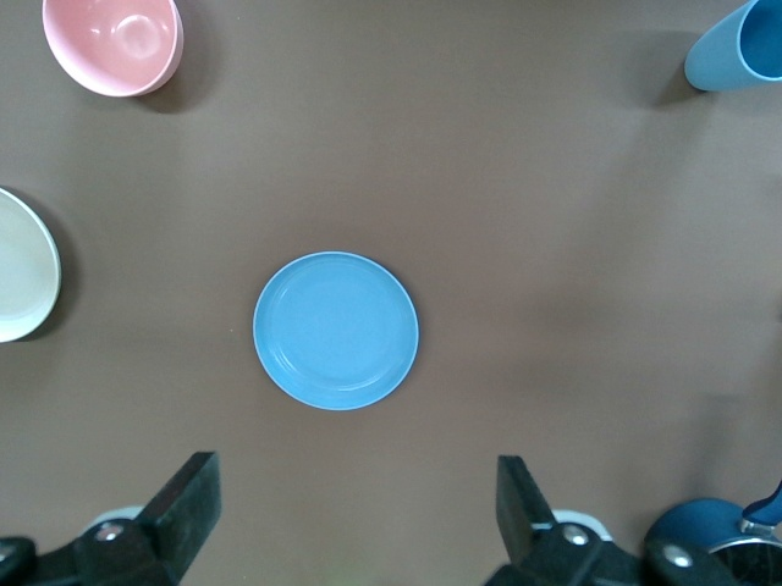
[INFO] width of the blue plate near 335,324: 19.9 cm
